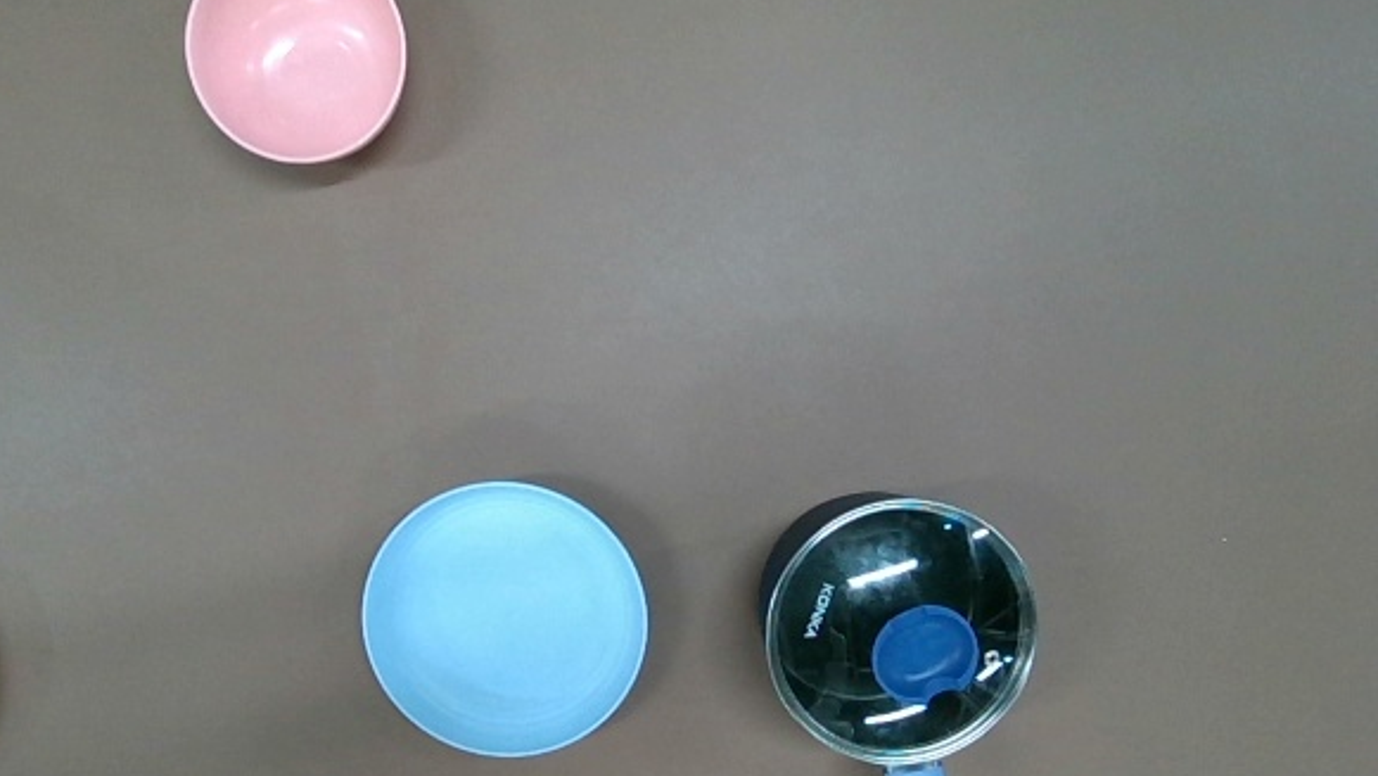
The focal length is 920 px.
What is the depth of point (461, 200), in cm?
62.3
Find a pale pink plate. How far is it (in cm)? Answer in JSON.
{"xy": [295, 24], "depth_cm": 59.1}
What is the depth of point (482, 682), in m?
0.666
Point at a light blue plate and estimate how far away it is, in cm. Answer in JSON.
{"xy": [506, 599], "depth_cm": 65.9}
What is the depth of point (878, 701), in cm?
57.0
